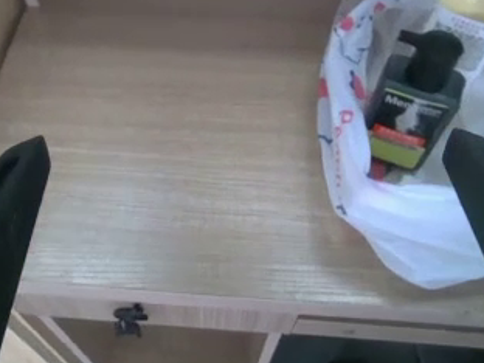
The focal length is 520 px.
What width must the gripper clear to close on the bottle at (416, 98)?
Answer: approximately 0.064 m
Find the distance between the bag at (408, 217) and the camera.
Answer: approximately 0.362 m
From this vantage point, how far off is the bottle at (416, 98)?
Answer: approximately 0.401 m
